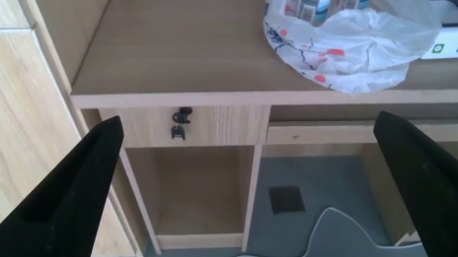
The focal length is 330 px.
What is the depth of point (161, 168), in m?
1.063
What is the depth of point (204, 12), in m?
0.656
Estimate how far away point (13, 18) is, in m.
0.408
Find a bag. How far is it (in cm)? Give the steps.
Location: (351, 54)
Edges: (264, 27), (440, 25)
Apparent size = sqrt((440 - 264)^2 + (27 - 25)^2) = 176 px
Real size ≈ 27.1 cm
Distance = focal length * real size / apparent size = 330 * 27.1 / 176 = 50.8 cm
